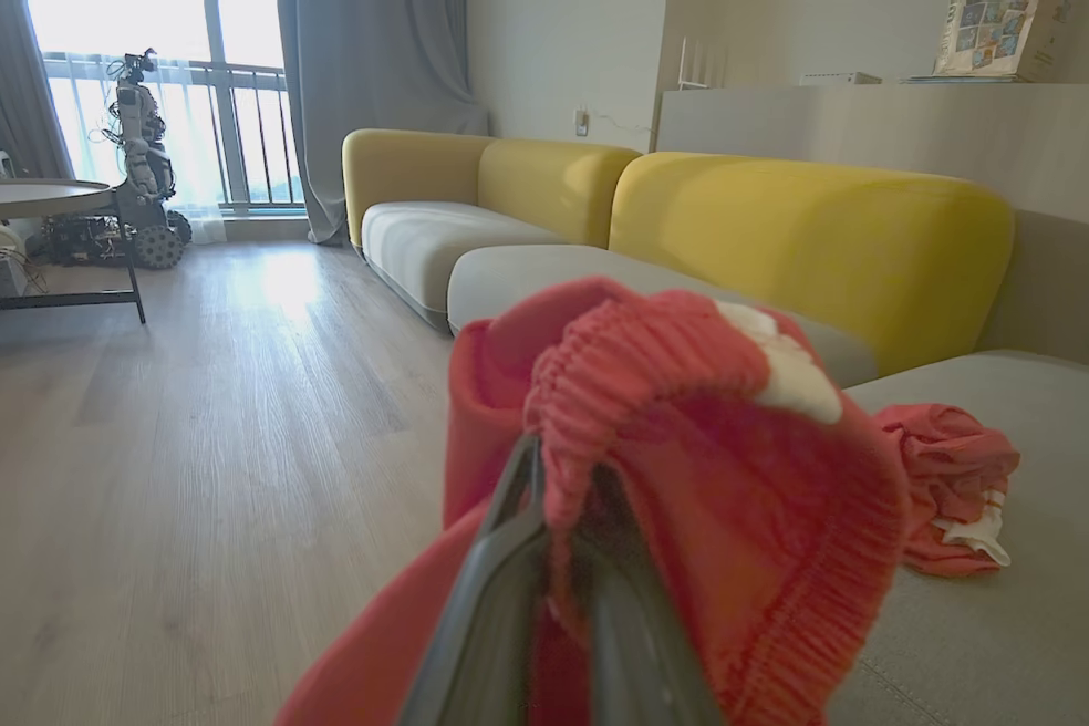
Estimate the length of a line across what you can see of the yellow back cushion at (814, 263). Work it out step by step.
Real size ~ 114.8 cm
Edges: (611, 239), (998, 285)
Size in pixels = sqrt((998 - 611)**2 + (285 - 239)**2) = 390 px
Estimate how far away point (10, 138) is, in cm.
248.7
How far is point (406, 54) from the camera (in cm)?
335.1
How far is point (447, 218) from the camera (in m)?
2.148
